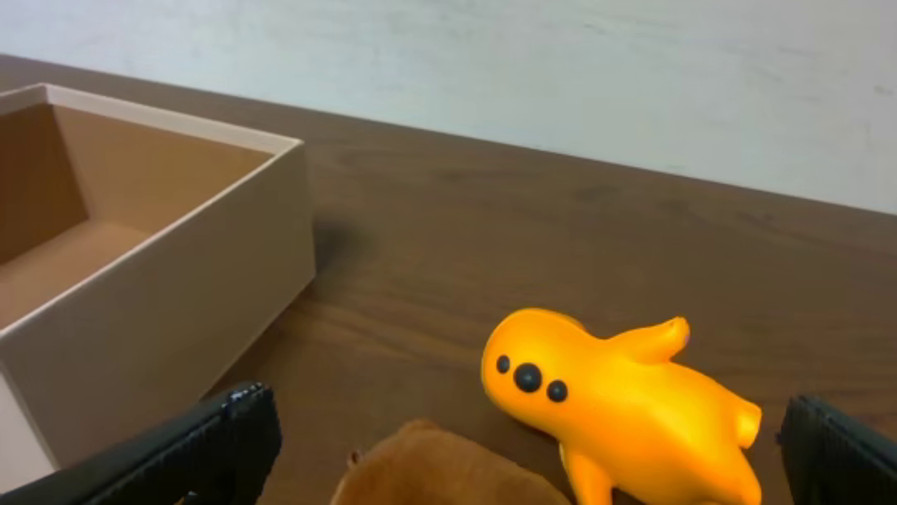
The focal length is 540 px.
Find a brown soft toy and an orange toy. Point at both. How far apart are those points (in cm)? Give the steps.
Brown soft toy: at (427, 485), depth ≈ 19.5 cm
Orange toy: at (649, 424), depth ≈ 23.5 cm
Gap across the image ≈ 9.0 cm
Depth gap = 23.5 − 19.5 = 4.0 cm
Distance = √(gap across the image² + depth gap²) = √(9.0² + 4.0²) = 9.8 cm
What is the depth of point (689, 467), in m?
0.227
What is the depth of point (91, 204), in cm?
38.8
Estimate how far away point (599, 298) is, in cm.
40.3
